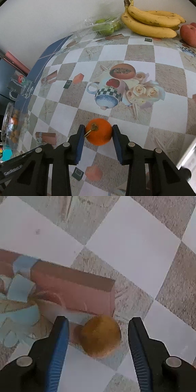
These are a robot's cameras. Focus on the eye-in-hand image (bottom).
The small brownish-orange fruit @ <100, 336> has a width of 3 centimeters.
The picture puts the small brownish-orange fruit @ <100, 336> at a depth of 12 centimeters.
